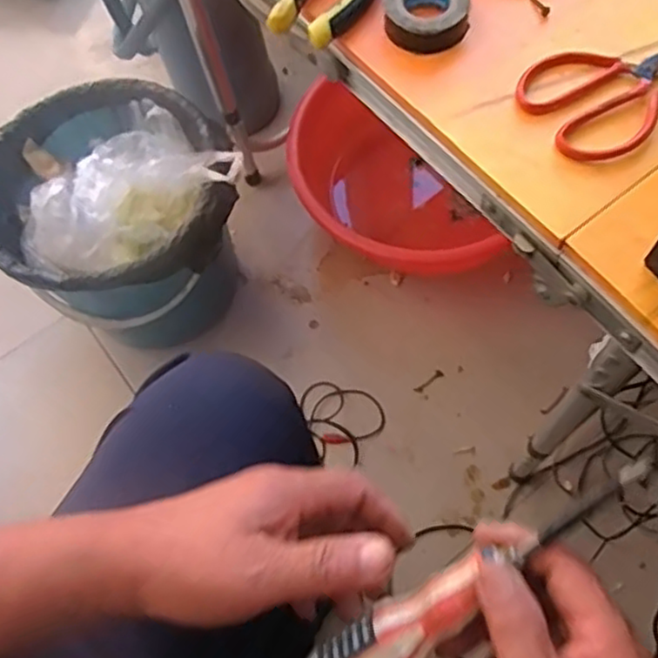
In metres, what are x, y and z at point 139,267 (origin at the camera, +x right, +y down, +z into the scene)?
(-0.205, -0.067, 0.776)

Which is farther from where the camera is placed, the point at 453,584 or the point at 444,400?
the point at 444,400

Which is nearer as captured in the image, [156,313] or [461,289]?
[156,313]

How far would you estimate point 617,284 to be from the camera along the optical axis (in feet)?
1.194

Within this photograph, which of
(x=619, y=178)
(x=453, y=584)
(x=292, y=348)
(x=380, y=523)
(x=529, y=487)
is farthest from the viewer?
(x=292, y=348)

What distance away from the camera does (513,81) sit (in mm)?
427

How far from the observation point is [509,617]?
0.286 m

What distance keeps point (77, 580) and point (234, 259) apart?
741mm

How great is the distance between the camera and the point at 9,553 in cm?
30.7

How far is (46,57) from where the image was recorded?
126.8 centimetres

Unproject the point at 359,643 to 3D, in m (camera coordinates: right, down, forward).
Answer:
(0.015, 0.147, 0.321)

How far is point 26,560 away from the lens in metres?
0.305

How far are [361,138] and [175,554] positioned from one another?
0.819m

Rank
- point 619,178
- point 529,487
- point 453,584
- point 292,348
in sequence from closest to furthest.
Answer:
1. point 453,584
2. point 619,178
3. point 529,487
4. point 292,348

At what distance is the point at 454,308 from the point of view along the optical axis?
0.964 m

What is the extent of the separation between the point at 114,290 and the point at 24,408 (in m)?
0.342

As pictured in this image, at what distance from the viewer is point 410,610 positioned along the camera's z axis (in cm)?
31.7

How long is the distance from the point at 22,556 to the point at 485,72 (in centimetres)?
36.9

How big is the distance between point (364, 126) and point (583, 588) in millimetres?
833

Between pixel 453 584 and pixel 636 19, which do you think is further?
pixel 636 19

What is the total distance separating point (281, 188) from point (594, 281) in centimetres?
78.6

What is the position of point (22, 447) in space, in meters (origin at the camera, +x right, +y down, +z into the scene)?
(-0.442, 0.173, 1.038)

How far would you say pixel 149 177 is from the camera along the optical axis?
2.596ft
